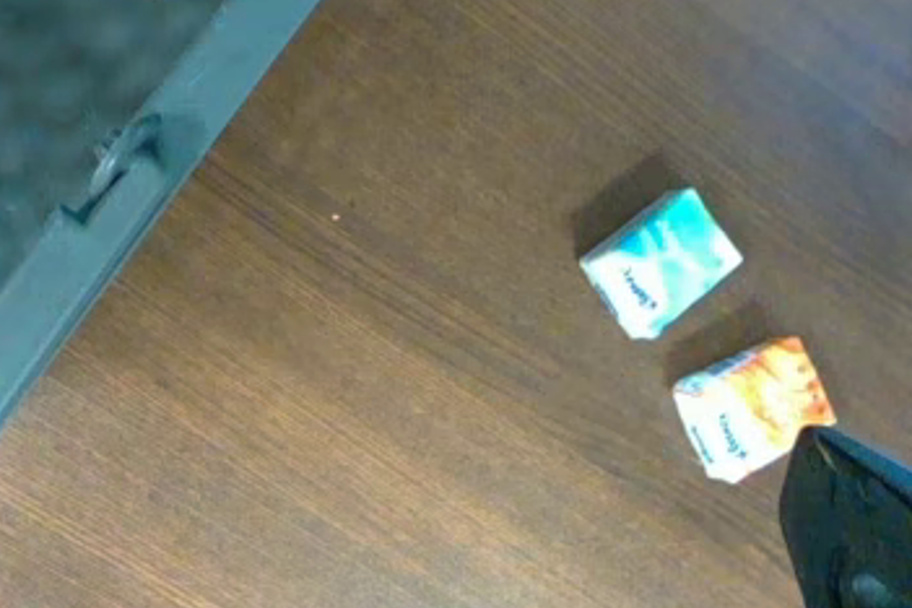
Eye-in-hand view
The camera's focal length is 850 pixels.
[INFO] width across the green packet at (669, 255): 3.0 inches
